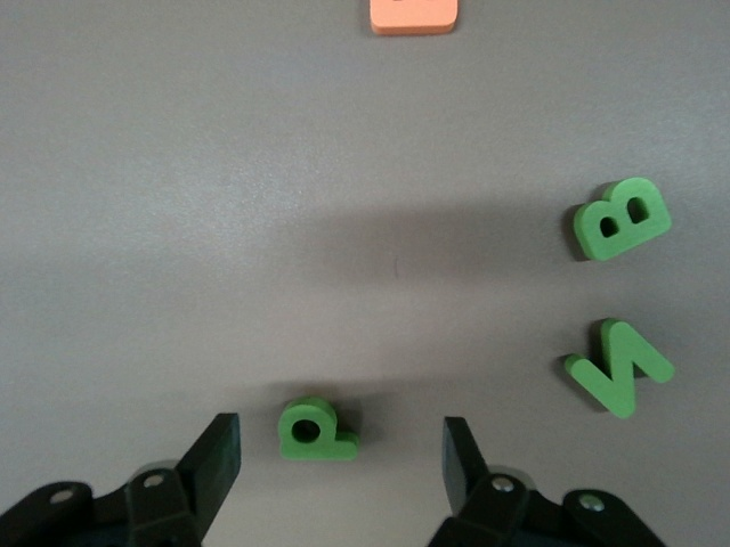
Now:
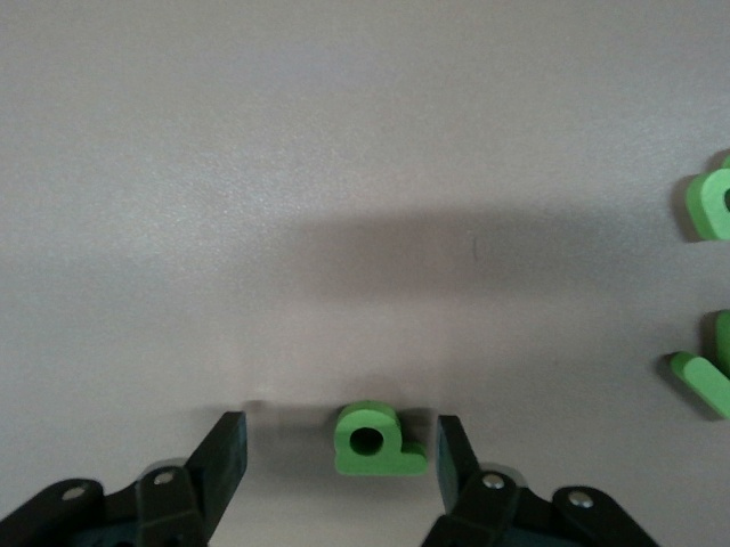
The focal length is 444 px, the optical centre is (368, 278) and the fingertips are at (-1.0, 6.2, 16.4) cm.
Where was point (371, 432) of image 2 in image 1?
[310, 424]
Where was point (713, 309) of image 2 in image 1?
[598, 318]
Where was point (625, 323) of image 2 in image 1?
[526, 329]
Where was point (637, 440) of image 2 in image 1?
[537, 429]
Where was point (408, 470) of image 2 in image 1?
[341, 455]
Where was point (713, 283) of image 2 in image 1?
[596, 296]
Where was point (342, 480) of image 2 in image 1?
[284, 463]
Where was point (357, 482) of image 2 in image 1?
[296, 465]
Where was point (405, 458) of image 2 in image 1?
[338, 445]
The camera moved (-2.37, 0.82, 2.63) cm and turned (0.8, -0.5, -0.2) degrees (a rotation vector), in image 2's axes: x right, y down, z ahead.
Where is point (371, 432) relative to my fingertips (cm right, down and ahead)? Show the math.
In image 1: (310, 424)
Lens distortion: small
Without the rotation = (310, 424) rotated by (-0.8, 0.5, 0.2) degrees = (313, 431)
Parallax in x = 313 - 371 = -58 px
Pixels from centre = 313 - 368 = -55 px
Depth = (focal length × move right - pixels from centre × move ahead) / parallax = (444 × (-2.37) - (-55) × 2.63) / (-58) = (-1052.28 - (-144.65)) / (-58) = -907.63 / (-58) = 15.6 cm
Right of the camera = (x - centre x) × depth / focal length = (371 - 368) × 15.6 / 444 = 0.1 cm
Down from the camera = (y - centre y) × depth / focal length = (432 - 278) × 15.6 / 444 = 5.4 cm
Offset = (right, down, depth) - fingertips = (0.1, 5.4, 15.6) - (-1.0, 6.2, 16.4) = (1.1, -0.8, -0.8) cm
Between the fingers? yes
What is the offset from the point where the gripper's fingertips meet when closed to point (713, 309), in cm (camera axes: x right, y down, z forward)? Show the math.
In image 1: (598, 318)
Lens distortion: small
Without the rotation = (598, 318) rotated by (-0.8, 0.5, 0.2) degrees = (603, 325)
Parallax in x = 603 - 713 = -110 px
Pixels from centre = 603 - 368 = 235 px
Depth = (focal length × move right - pixels from centre × move ahead) / parallax = (444 × (-2.37) - 235 × 2.63) / (-110) = (-1052.28 - 618.05) / (-110) = -1670.33 / (-110) = 15.2 cm
Right of the camera ≈ 12.0 cm
Down from the camera ≈ 1.1 cm
Offset = (right, down, depth) - fingertips = (12.0, 1.1, 15.2) - (-1.0, 6.2, 16.4) = (13.0, -5.1, -1.2) cm
Between the fingers? no
